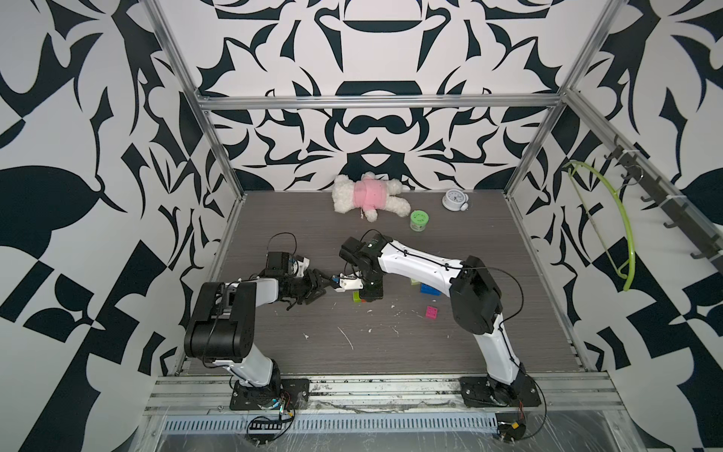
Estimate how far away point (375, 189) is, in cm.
110.8
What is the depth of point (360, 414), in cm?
72.6
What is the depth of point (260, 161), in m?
1.155
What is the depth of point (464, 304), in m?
0.512
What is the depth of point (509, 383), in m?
0.631
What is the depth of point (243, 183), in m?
1.237
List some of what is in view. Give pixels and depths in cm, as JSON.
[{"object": "pink lego brick", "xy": [431, 312], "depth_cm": 87.9}, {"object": "white teddy bear pink shirt", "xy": [368, 194], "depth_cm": 109.8}, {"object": "green lidded jar", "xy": [418, 219], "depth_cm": 107.9}, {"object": "white alarm clock", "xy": [455, 200], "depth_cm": 116.0}]
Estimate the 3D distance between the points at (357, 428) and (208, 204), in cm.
86.4
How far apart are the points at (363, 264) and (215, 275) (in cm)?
64.8
